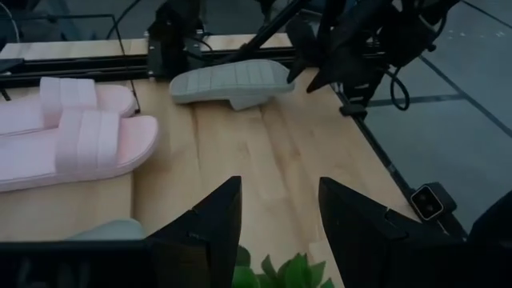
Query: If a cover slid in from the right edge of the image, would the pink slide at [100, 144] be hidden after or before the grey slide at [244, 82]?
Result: After.
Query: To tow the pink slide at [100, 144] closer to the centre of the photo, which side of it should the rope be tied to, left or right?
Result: Right.
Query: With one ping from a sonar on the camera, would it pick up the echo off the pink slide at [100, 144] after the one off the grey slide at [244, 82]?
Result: No.
